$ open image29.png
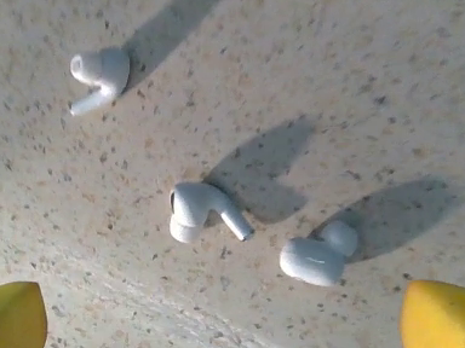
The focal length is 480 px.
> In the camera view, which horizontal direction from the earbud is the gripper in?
right
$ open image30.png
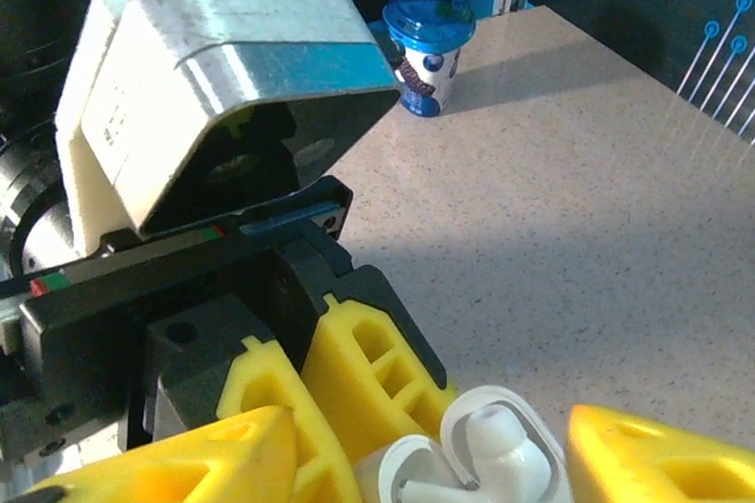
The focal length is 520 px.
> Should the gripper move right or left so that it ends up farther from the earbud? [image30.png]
left
